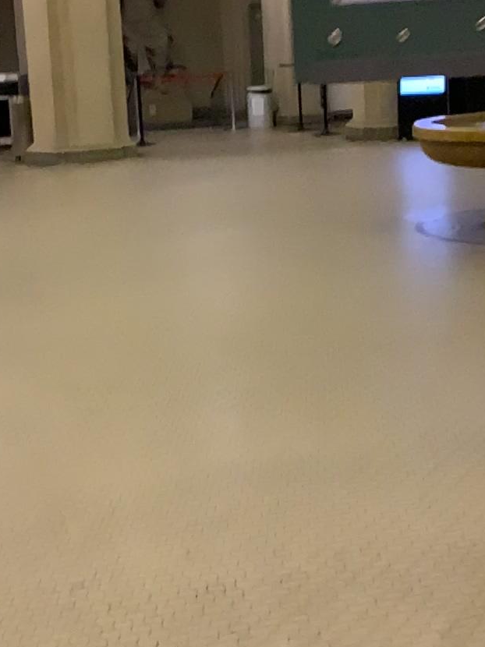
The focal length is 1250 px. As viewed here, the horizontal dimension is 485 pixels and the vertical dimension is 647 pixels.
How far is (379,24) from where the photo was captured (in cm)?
131

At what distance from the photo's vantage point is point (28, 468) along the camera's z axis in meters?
4.46

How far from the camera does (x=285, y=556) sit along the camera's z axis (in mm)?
3622

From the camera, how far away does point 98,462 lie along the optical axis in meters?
4.49

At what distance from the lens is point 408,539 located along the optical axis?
12.1 ft

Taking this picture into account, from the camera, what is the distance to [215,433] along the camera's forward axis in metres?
4.74
